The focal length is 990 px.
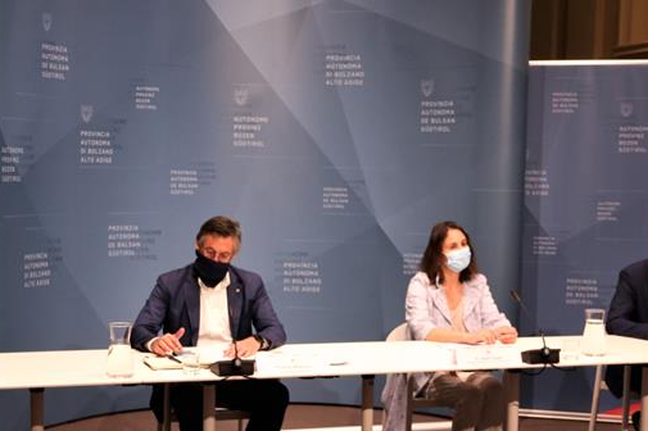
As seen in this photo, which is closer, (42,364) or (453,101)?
(42,364)

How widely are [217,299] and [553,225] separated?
2296 millimetres

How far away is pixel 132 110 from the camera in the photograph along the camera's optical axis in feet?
17.1

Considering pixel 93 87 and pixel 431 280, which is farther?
pixel 93 87

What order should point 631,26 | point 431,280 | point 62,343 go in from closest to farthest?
point 431,280 < point 62,343 < point 631,26

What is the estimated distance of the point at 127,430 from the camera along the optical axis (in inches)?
201

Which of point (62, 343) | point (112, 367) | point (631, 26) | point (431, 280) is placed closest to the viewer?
point (112, 367)

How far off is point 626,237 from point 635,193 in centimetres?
25

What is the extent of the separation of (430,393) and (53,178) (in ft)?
7.18

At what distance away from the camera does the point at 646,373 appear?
409 centimetres

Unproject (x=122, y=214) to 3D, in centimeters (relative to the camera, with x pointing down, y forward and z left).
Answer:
(0, 524, 108)

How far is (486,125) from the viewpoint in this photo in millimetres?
5419

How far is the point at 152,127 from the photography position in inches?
207

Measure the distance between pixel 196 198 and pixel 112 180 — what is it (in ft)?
1.60

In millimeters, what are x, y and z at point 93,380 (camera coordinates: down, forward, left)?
(544, 3203, 762)

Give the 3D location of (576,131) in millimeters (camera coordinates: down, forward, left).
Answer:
(-458, 5501, -1380)

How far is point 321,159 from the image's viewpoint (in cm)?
551

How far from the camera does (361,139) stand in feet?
18.1

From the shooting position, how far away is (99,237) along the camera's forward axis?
517cm

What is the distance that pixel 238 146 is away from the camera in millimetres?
5428

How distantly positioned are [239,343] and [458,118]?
2.29m

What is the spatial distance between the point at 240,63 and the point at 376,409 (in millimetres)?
2117

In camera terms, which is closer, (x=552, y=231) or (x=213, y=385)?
(x=213, y=385)
